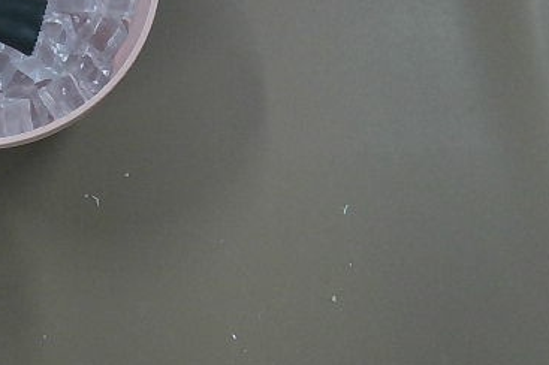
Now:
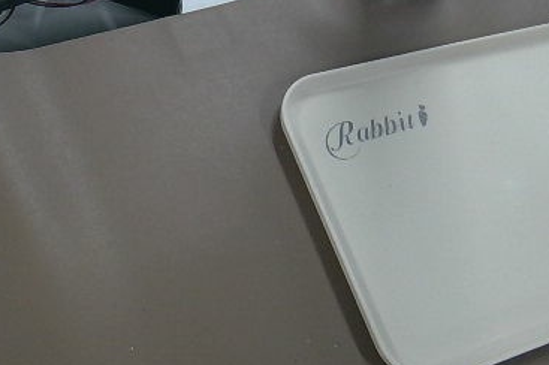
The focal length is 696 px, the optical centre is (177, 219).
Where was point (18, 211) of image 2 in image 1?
[547, 75]
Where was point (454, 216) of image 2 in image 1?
out of view
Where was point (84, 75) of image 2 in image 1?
out of view
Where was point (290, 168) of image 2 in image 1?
out of view
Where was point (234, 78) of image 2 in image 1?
out of view
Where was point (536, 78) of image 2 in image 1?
out of view
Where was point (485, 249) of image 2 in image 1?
out of view
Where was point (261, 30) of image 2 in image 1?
out of view
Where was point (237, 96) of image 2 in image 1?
out of view
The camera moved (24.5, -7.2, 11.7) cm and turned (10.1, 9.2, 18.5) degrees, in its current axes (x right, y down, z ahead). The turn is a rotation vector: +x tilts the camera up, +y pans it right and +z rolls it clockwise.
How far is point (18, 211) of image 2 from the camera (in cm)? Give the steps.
Same point in image 1: (547, 75)
Lens distortion: small
Corrected for the turn = (547, 75) rotated by (-10.1, -9.2, -18.5) degrees = (368, 121)
Disparity in x = 368 - 18 = 350 px
Pixels from centre = 368 - 177 = 191 px
Depth = (focal length × move right - pixels from centre × move ahead) / disparity = (696 × 24.5 - 191 × 11.7) / 350 = (17052 - 2234.7) / 350 = 14817.3 / 350 = 42.3 cm
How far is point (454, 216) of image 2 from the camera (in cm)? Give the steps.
Same point in image 1: out of view, so can't triangulate
Depth ≈ 47.6 cm
